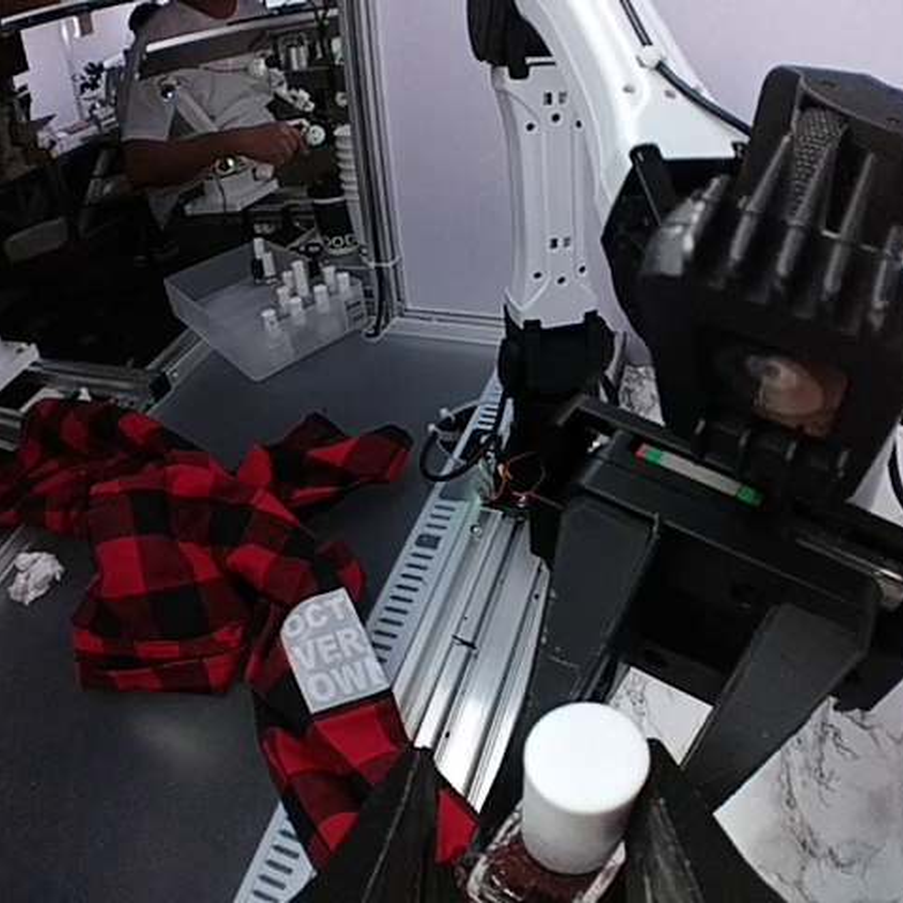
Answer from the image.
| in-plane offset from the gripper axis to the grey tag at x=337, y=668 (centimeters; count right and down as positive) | [-11, 19] |
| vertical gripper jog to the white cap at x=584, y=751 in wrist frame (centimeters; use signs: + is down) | -2 |
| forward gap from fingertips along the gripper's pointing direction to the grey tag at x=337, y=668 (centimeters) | 20 |
